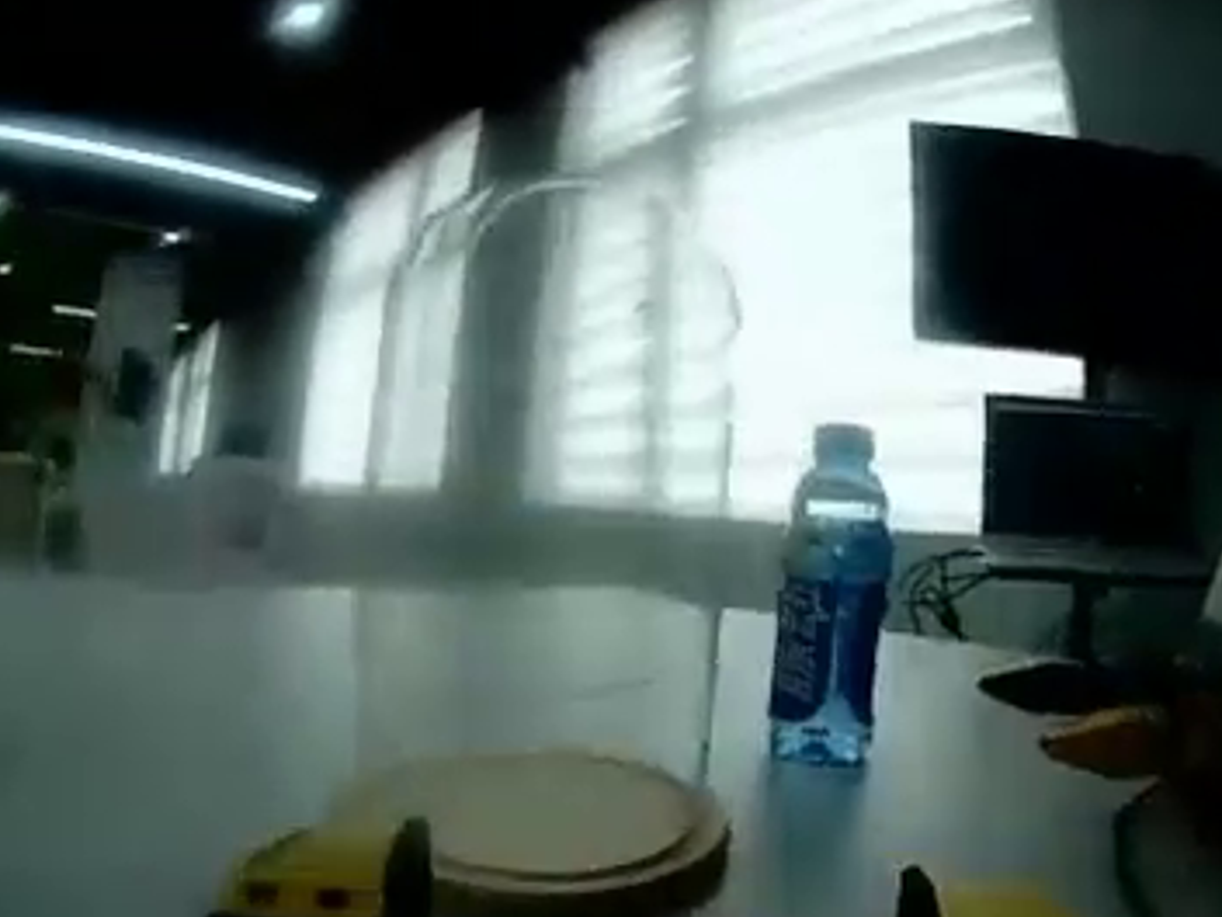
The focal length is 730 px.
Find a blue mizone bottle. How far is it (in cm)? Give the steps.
Position in the image: (838, 567)
Edge pixels: (783, 587), (886, 600)
Span in the image = √((886 − 783)² + (600 − 587)²) = 104 px
Physical span ≈ 6.7 cm
Distance from the camera = focal length × physical span / span in the image = 730 × 6.7 / 104 = 47.0 cm
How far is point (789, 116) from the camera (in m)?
1.782
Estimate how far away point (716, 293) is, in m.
0.301
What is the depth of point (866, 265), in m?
1.634
